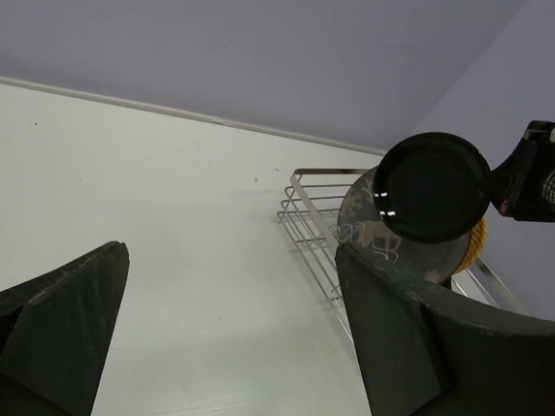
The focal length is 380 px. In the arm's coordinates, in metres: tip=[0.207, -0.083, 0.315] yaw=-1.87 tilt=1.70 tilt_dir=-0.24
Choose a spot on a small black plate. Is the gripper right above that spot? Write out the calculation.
Small black plate: at (435, 186)
Where the gripper would land: below the picture
Offset right in the picture ≈ 0.317 m
Offset up in the picture ≈ 0.283 m
Picture right, in the arm's axes = (cos(yaw), sin(yaw)) = (cos(-1.87), sin(-1.87)) = (-0.295, -0.956)
Picture up, in the arm's axes = (-sin(yaw), cos(yaw)) = (0.956, -0.295)
Move = offset right * picture right + offset up * picture up = 0.317 * (-0.295, -0.956) + 0.283 * (0.956, -0.295) = (0.177, -0.387) m
New position = tip + move = (0.207, -0.083) + (0.177, -0.387) = (0.384, -0.470) m
Distance to move = sqrt(0.177^2 + (-0.387)^2) = 0.426 m
Lined up (within 0.02 m)? 0.426 >= 0.02, so no
